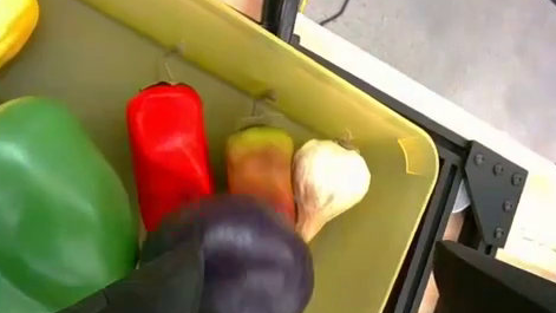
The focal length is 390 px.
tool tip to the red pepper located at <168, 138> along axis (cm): 7
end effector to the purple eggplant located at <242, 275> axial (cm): 2
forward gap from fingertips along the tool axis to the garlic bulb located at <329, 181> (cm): 9
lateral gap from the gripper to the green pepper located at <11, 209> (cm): left: 10
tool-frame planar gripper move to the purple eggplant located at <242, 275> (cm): left: 3, then down: 2
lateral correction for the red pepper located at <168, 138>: left
